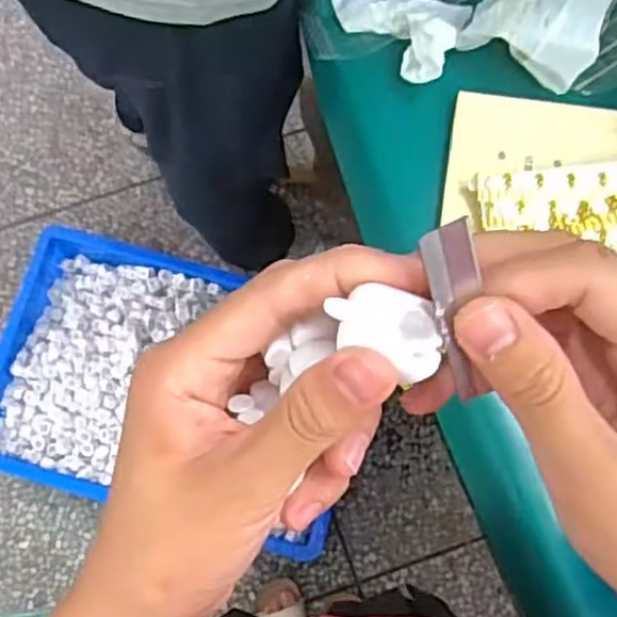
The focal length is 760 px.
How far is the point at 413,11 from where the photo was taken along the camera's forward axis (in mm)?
635

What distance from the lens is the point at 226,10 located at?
59.5 cm

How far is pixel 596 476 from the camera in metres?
0.188

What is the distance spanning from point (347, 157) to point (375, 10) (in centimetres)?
11.7

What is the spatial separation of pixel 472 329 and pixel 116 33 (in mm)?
534

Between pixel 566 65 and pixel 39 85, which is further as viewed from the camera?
pixel 39 85

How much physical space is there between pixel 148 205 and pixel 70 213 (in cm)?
14.6

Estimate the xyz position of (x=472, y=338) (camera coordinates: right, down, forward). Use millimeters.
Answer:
(41, 8, 194)

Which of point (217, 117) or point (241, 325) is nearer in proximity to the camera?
point (241, 325)

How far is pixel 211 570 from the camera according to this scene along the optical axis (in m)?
0.206

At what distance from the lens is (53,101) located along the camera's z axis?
4.901 ft

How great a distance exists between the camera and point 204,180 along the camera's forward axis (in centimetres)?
91.6

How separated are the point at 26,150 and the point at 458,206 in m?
1.098

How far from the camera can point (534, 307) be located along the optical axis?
0.641 feet

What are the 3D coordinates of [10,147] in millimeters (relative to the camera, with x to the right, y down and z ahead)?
(-573, -306, 1462)

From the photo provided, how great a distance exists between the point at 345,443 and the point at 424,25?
486 millimetres

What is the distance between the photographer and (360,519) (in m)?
1.237

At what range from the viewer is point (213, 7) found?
591mm

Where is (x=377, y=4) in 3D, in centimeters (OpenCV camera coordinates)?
(5.5, -24.6, 65.1)

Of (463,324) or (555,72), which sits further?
(555,72)

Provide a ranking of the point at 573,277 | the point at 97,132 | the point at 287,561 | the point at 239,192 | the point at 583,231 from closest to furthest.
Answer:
1. the point at 573,277
2. the point at 583,231
3. the point at 239,192
4. the point at 287,561
5. the point at 97,132

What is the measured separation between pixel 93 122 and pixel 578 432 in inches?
56.38

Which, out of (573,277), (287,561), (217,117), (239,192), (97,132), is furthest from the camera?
(97,132)
